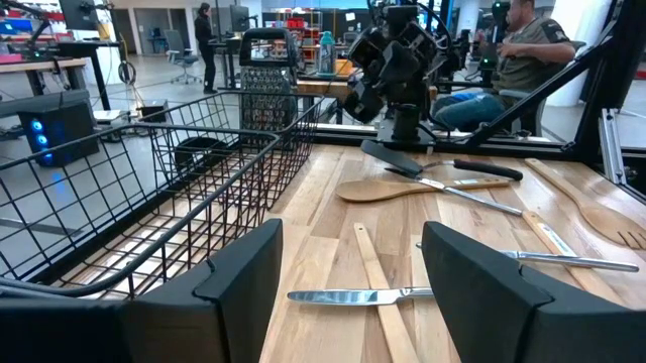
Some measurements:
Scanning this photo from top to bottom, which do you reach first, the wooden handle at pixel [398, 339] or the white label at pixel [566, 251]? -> The white label
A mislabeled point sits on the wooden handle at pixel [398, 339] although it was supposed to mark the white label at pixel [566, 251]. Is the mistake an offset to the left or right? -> Left
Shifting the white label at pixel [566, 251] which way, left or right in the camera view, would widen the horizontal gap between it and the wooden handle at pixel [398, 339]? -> Right
